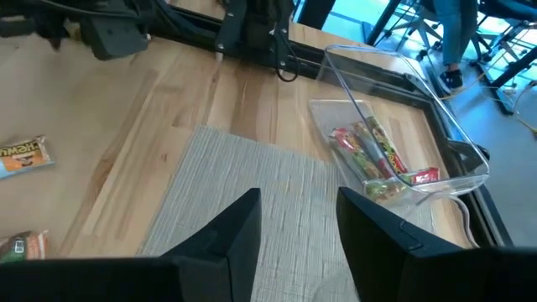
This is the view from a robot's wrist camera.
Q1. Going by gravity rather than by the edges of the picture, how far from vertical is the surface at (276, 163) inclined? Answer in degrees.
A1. 90

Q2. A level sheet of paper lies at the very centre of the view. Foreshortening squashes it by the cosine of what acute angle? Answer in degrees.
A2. 39

